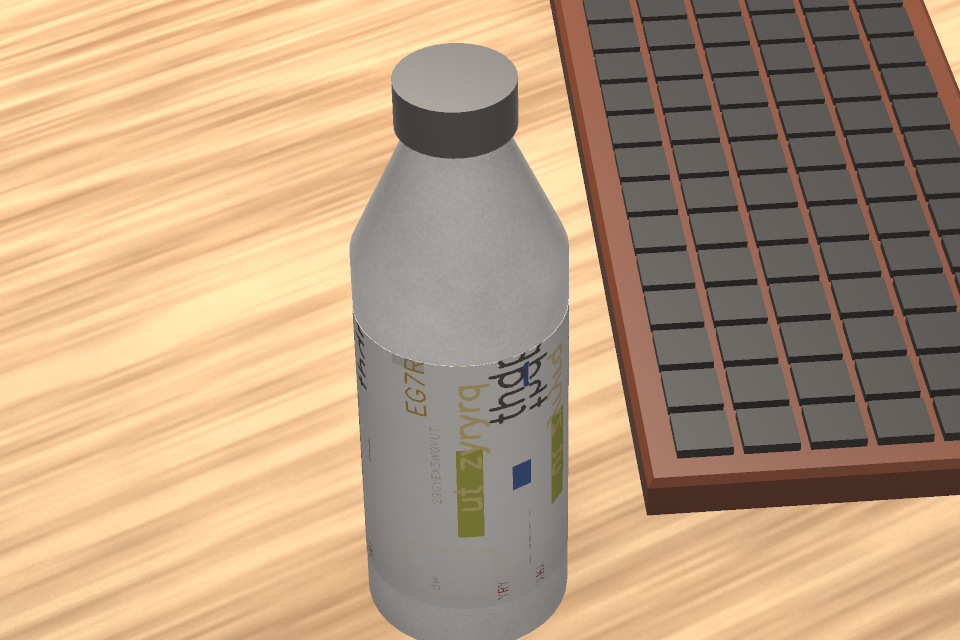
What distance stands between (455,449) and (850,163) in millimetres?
245

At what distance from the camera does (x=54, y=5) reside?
96.0cm

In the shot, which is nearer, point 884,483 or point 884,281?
point 884,483

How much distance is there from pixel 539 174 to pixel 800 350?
0.453 ft

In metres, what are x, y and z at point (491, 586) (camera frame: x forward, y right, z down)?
(0.687, 0.003, 0.070)

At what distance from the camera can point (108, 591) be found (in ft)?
2.360

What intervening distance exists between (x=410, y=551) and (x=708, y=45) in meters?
0.284

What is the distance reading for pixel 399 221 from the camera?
0.629 meters

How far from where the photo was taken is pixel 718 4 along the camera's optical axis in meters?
0.921

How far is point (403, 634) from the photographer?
0.705 metres

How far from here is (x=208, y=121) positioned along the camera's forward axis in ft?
2.949

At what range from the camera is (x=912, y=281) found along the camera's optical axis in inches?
31.27

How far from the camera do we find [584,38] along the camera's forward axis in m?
0.910

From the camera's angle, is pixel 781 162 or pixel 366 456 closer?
pixel 366 456

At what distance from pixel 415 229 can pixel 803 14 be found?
0.331 meters

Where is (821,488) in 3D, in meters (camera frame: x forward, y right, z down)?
(0.736, 0.096, 0.047)

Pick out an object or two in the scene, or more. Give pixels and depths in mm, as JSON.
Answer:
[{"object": "bottle", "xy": [462, 360], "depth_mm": 638}]

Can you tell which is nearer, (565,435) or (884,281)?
(565,435)
